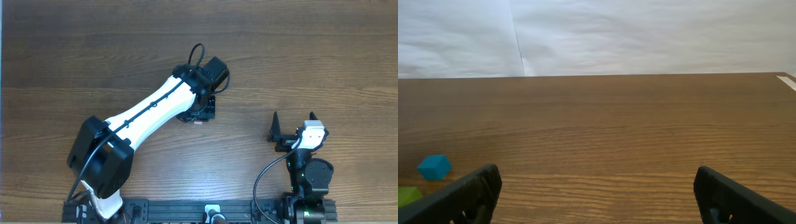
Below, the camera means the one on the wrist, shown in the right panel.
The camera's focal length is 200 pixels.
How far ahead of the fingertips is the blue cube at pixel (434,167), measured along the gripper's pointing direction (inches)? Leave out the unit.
5.9
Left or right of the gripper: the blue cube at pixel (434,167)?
left
